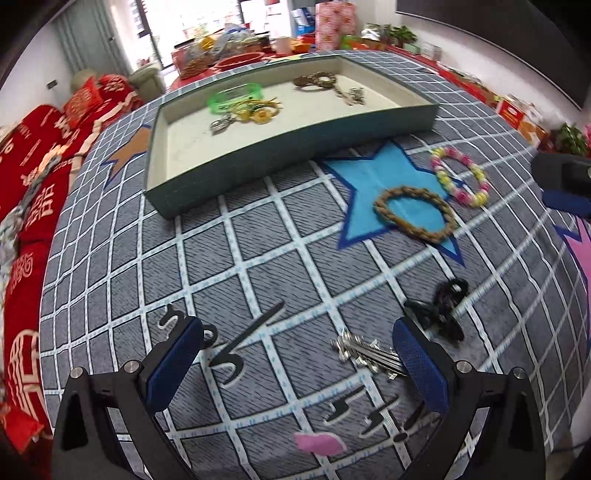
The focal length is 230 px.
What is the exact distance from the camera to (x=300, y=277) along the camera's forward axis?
0.432 feet

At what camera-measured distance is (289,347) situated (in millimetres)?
113

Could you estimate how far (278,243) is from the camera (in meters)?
0.14

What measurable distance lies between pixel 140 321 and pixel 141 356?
0.080 feet

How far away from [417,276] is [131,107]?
7.689 feet

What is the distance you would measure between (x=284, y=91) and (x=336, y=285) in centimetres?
27.2

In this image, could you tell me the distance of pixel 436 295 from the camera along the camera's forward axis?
108 mm

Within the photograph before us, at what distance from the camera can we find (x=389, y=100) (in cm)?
23.3

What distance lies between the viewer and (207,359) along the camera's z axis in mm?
112

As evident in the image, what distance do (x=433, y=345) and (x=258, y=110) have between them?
25.1 cm

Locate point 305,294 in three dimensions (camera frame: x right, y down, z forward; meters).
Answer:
(0.004, 0.023, 0.126)

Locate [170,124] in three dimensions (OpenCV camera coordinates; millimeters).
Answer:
(-183, -183, 251)

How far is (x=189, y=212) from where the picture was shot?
164 mm

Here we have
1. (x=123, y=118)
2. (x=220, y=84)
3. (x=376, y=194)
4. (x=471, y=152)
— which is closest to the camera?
(x=376, y=194)

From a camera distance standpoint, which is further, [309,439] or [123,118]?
[123,118]

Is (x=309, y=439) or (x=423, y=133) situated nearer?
(x=309, y=439)

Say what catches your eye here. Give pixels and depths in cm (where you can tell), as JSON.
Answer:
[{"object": "braided brown bracelet", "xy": [415, 213]}, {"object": "shallow grey-green tray", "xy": [295, 142], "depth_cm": 15.5}, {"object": "silver clip", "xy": [365, 355], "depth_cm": 10.7}, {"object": "pink-yellow bead bracelet", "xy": [461, 175]}, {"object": "green bangle", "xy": [236, 96]}, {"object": "cluttered red table", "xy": [229, 48]}]

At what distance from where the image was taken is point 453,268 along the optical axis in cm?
12.4
